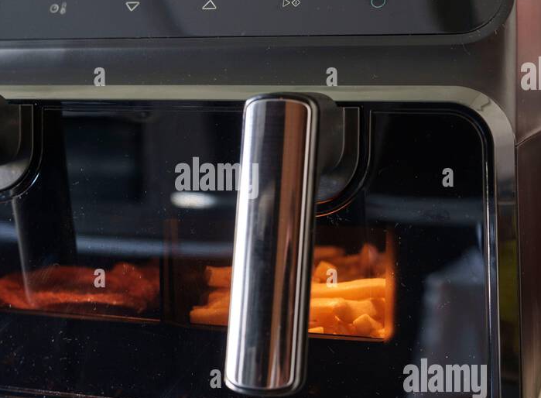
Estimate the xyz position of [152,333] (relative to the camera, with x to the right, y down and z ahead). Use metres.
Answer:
(-0.06, 0.07, 0.43)

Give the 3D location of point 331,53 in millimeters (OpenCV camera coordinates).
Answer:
(28, -68, 410)

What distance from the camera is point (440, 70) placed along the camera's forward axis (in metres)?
0.40

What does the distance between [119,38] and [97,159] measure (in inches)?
2.5

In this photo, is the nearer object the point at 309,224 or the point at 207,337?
the point at 309,224

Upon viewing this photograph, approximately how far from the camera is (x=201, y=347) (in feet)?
1.39

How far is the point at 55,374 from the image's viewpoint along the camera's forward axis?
0.44 meters

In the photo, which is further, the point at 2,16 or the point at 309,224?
the point at 2,16

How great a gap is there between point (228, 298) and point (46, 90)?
0.46 ft

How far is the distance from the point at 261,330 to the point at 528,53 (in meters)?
0.20

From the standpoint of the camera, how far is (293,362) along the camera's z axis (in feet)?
1.10

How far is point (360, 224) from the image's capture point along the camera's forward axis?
1.32 ft

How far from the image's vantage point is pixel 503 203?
38cm

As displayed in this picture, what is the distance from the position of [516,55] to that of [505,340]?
13 cm

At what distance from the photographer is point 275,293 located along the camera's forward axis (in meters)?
0.34

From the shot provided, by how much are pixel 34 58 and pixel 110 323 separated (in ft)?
0.47

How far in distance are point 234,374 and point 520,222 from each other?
151 mm

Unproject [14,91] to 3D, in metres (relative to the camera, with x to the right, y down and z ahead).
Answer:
(-0.13, -0.06, 0.45)

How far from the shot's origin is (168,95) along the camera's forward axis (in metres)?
0.42

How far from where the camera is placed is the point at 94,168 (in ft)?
1.43
